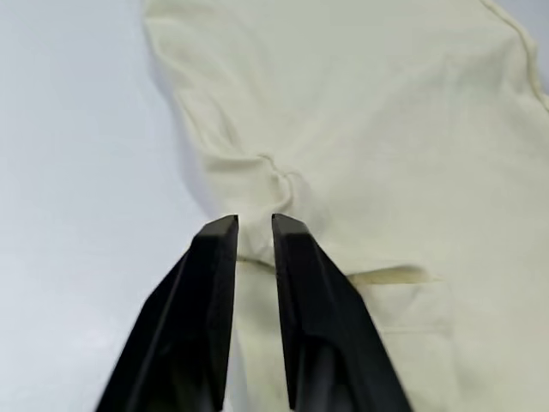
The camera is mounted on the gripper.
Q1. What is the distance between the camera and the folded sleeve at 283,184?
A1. 143 mm

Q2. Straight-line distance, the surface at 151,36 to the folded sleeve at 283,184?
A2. 145 mm

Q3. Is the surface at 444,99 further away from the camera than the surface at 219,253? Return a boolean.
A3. True

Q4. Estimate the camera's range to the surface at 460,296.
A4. 139 mm

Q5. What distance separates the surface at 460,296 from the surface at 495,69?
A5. 219 mm

